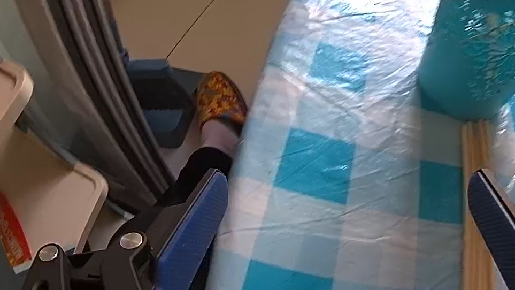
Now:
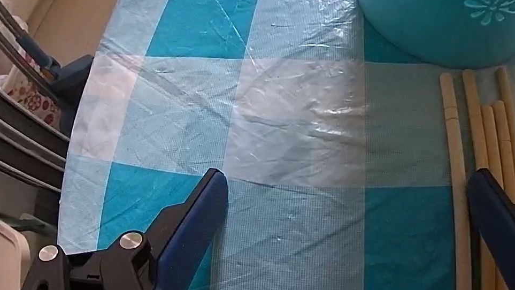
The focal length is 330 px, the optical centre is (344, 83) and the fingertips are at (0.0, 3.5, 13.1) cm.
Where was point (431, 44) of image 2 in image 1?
[452, 105]
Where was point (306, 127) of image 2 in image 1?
[395, 130]
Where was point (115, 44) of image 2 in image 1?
[284, 66]
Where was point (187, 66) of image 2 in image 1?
[334, 90]
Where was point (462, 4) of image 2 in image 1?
[469, 90]
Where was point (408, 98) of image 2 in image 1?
[441, 128]
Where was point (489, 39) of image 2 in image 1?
[478, 108]
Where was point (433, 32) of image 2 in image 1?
[455, 100]
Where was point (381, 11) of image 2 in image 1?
[431, 86]
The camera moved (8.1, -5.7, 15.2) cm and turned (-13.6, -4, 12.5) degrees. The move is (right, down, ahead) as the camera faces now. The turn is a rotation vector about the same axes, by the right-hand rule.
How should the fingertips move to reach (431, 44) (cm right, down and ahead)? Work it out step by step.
Match in image 1: (452, 105)
Lens distortion: small
Corrected for the turn = (452, 105) rotated by (13.6, 4, -12.5) degrees = (474, -2)
Parallax in y = -2 - 44 = -46 px
Pixels from centre = -2 - 83 = -85 px
Depth = (focal length × move down - pixels from centre × move ahead) / parallax = (330 × (-5.7) - (-85) × 15.2) / (-46) = (-1881 - (-1292)) / (-46) = -589 / (-46) = 12.8 cm
Right of the camera ≈ 3.5 cm
Down from the camera ≈ -1.6 cm
From the fingertips = (right, down, depth) - fingertips = (3.5, -1.6, 12.8) - (0.0, 3.5, 13.1) = (3.5, -5.1, -0.3) cm
Between the fingers? no
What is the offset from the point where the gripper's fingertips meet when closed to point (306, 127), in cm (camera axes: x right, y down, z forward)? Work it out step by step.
Match in image 1: (395, 130)
Lens distortion: small
Corrected for the turn = (395, 130) rotated by (13.6, 4, -12.5) degrees = (419, 37)
Parallax in x = 419 - 306 = 113 px
Pixels from centre = 419 - 344 = 75 px
Depth = (focal length × move right - pixels from centre × move ahead) / parallax = (330 × 8.1 - 75 × 15.2) / 113 = (2673 - 1140) / 113 = 1533 / 113 = 13.6 cm
Right of the camera = (x - centre x) × depth / focal length = (306 - 344) × 13.6 / 330 = -1.6 cm
Down from the camera = (y - centre y) × depth / focal length = (127 - 83) × 13.6 / 330 = 1.8 cm
From the fingertips = (right, down, depth) - fingertips = (-1.6, 1.8, 13.6) - (0.0, 3.5, 13.1) = (-1.6, -1.7, 0.5) cm
Between the fingers? maybe
